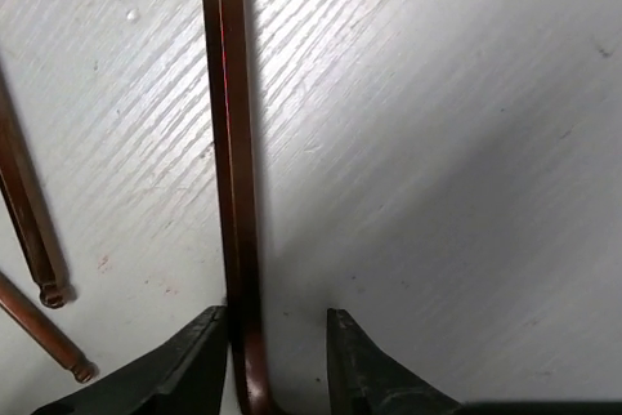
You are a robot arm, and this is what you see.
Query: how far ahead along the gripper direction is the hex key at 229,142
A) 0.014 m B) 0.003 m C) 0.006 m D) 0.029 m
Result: D) 0.029 m
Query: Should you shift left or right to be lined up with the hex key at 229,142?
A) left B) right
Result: A) left
